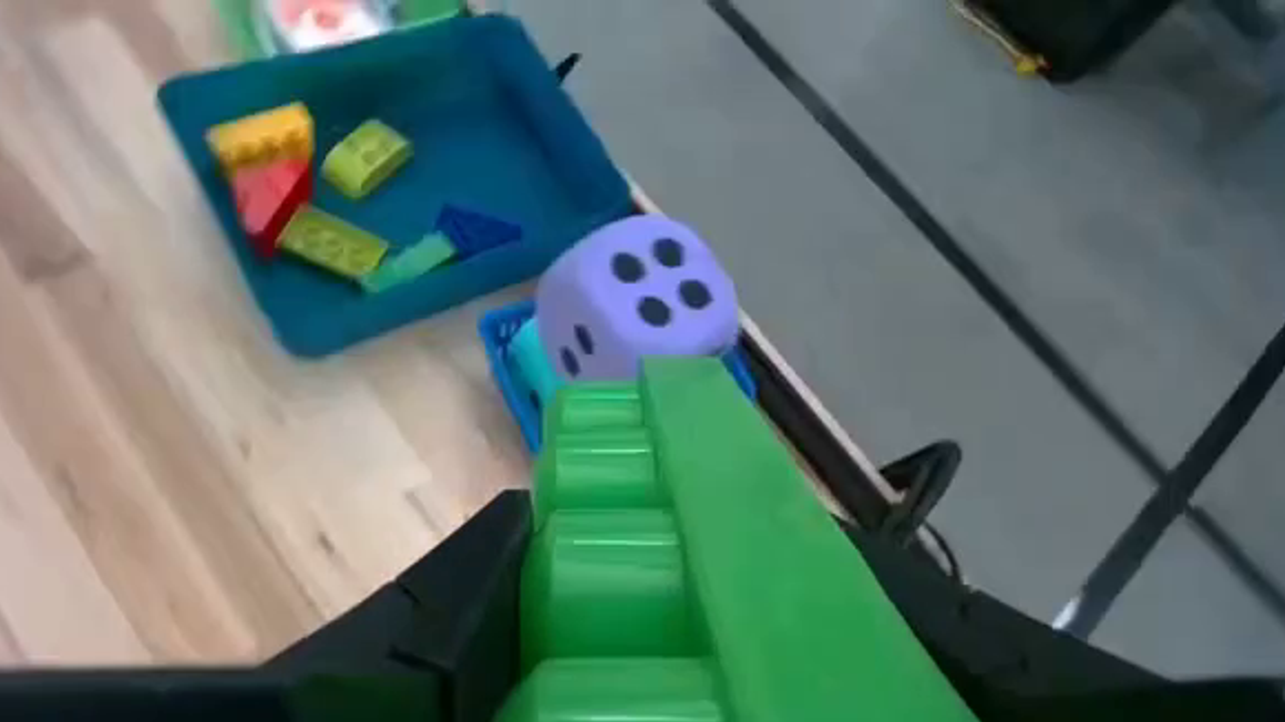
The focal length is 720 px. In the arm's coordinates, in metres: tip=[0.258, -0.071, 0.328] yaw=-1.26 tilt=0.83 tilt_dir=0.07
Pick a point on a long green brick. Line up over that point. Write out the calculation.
Long green brick: at (670, 563)
Going straight down, the gripper lands at: (662, 523)
Error right in the picture ≈ -0.007 m
Error up in the picture ≈ -0.011 m
Picture right, in the arm's axes = (cos(yaw), sin(yaw)) = (cos(-1.26), sin(-1.26)) = (0.306, -0.952)
Picture up, in the arm's axes = (-sin(yaw), cos(yaw)) = (0.952, 0.306)
Move = error right × picture right + error up × picture up = -0.007 × (0.306, -0.952) + (-0.011) × (0.952, 0.306) = (-0.013, 0.003) m
New position = tip + move = (0.258, -0.071) + (-0.013, 0.003) = (0.245, -0.068) m
Length of the move = √((-0.013)² + 0.003²) = 0.013 m
Lined up before the move (within 0.02 m)? 0.013 < 0.02, so yes
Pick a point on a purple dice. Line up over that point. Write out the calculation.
Purple dice: at (641, 293)
Going straight down, the gripper lands at: (662, 523)
Error right in the picture ≈ 0.059 m (as if seen from straight overhead; perspective puts the point's pixel left of the landing spot)
Error up in the picture ≈ 0.165 m
Picture right, in the arm's axes = (cos(yaw), sin(yaw)) = (cos(-1.26), sin(-1.26)) = (0.306, -0.952)
Picture up, in the arm's axes = (-sin(yaw), cos(yaw)) = (0.952, 0.306)
Move = error right × picture right + error up × picture up = 0.059 × (0.306, -0.952) + 0.165 × (0.952, 0.306) = (0.175, -0.006) m
New position = tip + move = (0.258, -0.071) + (0.175, -0.006) = (0.433, -0.077) m
Length of the move = √(0.175² + (-0.006)²) = 0.175 m
Lined up before the move (within 0.02 m)? 0.175 ≥ 0.02, so no
